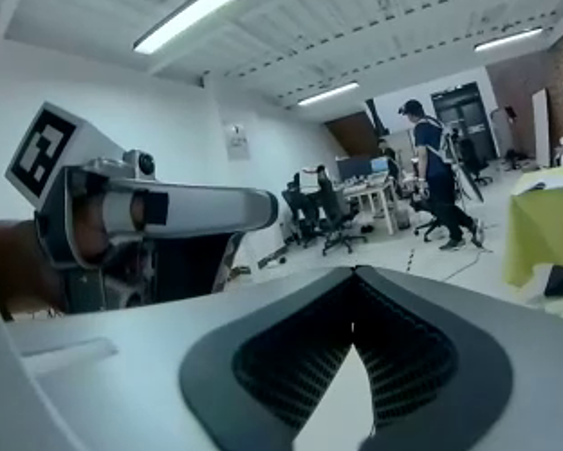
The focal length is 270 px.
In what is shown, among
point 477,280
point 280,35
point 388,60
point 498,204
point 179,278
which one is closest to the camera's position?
point 179,278

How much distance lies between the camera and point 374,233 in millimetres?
4195

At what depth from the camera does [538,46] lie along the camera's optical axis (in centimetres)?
286.9

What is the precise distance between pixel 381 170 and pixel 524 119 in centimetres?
469.6

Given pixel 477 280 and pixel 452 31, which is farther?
pixel 452 31

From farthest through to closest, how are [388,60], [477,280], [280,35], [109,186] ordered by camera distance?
[388,60] > [280,35] > [477,280] > [109,186]

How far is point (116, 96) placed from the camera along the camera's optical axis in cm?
274.7

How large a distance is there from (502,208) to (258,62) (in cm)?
415.7

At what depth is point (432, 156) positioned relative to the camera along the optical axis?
229.3 cm

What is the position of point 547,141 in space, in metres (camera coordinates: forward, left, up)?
(3.894, -5.612, 1.409)

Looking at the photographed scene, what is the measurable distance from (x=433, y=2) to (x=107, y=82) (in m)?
4.02

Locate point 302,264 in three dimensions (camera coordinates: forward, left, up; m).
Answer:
(3.868, -0.270, -0.530)

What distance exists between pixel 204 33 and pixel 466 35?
4.25m

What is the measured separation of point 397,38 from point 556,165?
3750mm

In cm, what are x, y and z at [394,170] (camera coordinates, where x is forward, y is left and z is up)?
(416.6, -182.6, 84.5)

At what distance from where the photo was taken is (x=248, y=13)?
2.09 metres

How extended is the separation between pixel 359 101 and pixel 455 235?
11.368 ft

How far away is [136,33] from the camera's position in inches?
93.11

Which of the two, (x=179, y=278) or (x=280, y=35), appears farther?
(x=280, y=35)

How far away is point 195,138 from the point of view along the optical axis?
144.32 inches

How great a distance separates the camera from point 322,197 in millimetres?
3705

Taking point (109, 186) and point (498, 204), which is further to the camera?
point (498, 204)

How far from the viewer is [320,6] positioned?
2314mm
